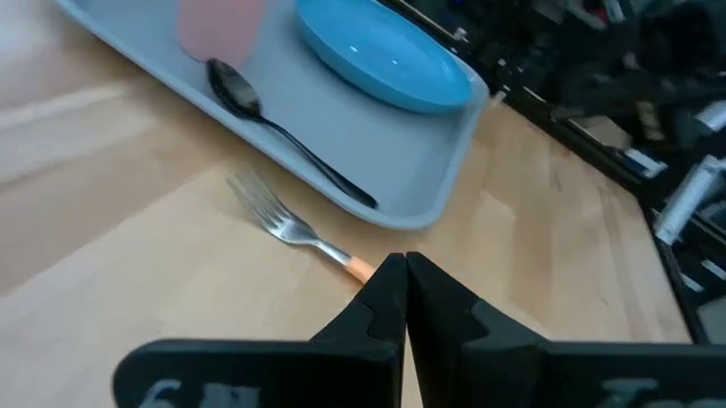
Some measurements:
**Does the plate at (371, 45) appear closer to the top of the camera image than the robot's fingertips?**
Yes.

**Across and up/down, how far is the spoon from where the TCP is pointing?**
Move 114 mm to the left and 44 mm up.

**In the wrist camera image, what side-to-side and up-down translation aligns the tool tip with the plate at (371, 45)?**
Adjust 5 mm to the left and 92 mm up.

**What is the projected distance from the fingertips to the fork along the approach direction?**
That'd be 125 mm.

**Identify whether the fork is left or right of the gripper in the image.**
I'd say left.

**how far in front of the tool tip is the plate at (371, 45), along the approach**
About 435 mm.

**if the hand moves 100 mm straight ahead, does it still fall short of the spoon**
Yes.

